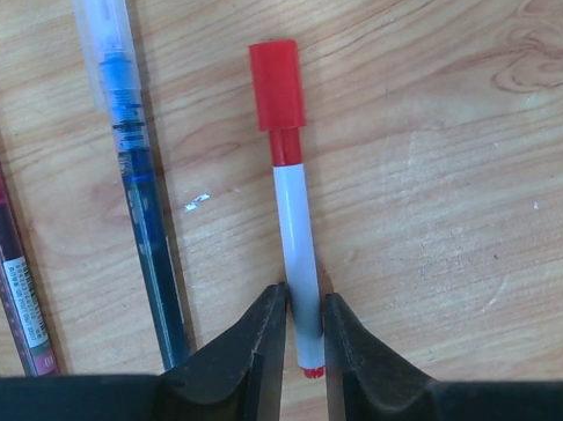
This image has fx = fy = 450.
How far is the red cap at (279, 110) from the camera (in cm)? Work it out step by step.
True size: about 3.3 cm
Opposite edges: (272, 42), (286, 165)
Size in pixels = sqrt((286 - 272)^2 + (165 - 42)^2) = 124 px
Distance from the camera = focal length * true size / size in pixels = 450 * 3.3 / 124 = 12.0 cm
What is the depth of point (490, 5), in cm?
13.0
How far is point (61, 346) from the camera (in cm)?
15.7
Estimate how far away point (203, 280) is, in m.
0.151
